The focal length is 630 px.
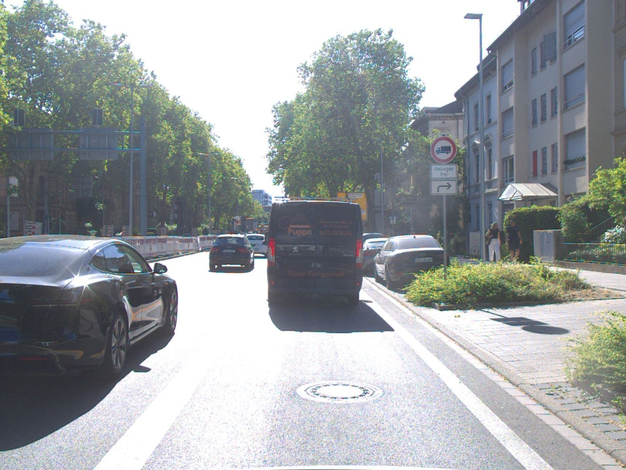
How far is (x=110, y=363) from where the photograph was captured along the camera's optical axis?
619 centimetres

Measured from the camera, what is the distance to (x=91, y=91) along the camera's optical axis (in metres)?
51.8

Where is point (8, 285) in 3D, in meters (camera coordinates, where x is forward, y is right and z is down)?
(5.41, -2.60, 0.41)

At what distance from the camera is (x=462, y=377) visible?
6.84m

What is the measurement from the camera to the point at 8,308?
17.4 feet

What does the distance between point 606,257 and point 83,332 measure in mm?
17778

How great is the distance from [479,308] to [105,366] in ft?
26.9

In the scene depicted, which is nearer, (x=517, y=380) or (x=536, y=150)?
(x=517, y=380)

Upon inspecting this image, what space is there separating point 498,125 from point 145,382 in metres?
37.6

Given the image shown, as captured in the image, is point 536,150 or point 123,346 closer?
point 123,346

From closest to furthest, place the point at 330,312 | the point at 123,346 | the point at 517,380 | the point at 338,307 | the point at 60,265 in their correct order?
the point at 60,265
the point at 517,380
the point at 123,346
the point at 330,312
the point at 338,307

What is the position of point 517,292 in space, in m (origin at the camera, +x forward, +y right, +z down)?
(12.81, 4.16, 1.11)

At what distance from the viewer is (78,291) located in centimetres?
572

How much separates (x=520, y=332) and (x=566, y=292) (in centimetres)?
388

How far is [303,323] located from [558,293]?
18.5 ft

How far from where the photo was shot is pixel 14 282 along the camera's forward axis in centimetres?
544

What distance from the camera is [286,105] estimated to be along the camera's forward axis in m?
70.7

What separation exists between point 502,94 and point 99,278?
123 feet

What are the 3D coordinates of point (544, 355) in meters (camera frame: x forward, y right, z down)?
(7.72, 2.83, 1.40)

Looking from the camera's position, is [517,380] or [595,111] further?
[595,111]

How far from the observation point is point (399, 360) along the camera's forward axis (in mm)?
7730

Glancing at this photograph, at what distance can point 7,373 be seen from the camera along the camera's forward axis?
5.20 metres

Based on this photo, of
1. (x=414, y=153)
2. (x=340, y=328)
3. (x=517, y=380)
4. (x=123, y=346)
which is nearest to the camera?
(x=517, y=380)
